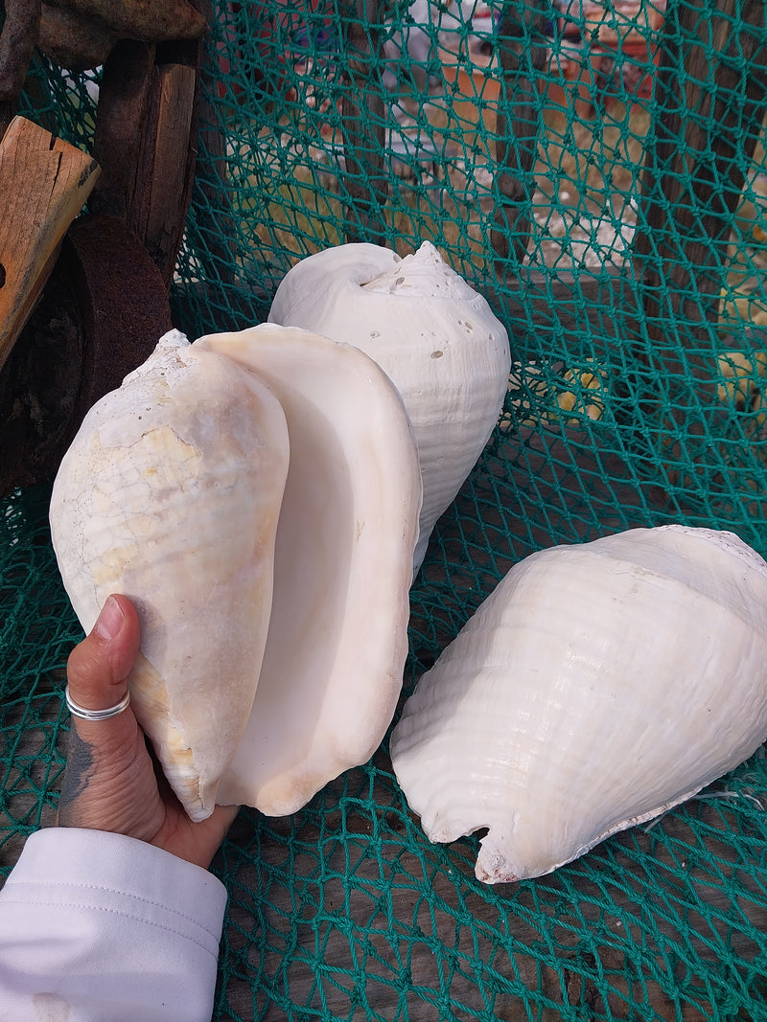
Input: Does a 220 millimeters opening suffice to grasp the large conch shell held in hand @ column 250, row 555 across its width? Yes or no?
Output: Yes.
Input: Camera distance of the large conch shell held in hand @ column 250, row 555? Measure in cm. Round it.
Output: Measured from the camera, the large conch shell held in hand @ column 250, row 555 is 40 centimeters away.
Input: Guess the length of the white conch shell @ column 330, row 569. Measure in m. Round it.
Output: The estimate for the length of the white conch shell @ column 330, row 569 is 0.18 meters.
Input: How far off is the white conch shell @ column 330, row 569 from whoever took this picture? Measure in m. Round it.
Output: The depth of the white conch shell @ column 330, row 569 is 0.45 meters.
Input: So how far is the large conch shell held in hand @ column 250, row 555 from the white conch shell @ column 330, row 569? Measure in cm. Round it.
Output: A straight line from the large conch shell held in hand @ column 250, row 555 to the white conch shell @ column 330, row 569 would be 6 centimeters long.
